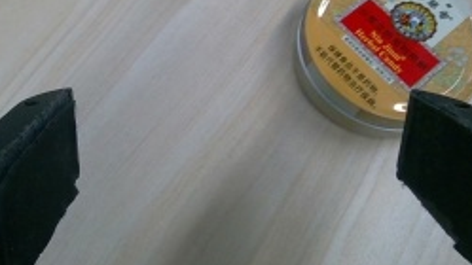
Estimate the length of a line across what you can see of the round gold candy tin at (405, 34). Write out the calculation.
Actual size ≈ 7.4 cm
Edge pixels: (302, 86), (467, 4)
Apparent size = √((467 - 302)² + (86 - 4)²) = 184 px
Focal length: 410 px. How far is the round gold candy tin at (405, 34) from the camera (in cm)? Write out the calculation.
Depth = focal length · actual size / apparent size = 410 · 7.4 / 184 = 16.5 cm
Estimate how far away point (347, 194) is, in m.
0.159
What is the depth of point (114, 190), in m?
0.158
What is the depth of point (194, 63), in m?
0.179
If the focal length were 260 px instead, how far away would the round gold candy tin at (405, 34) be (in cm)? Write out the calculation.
Depth = focal length · actual size / apparent size = 260 · 7.4 / 184 = 10.5 cm
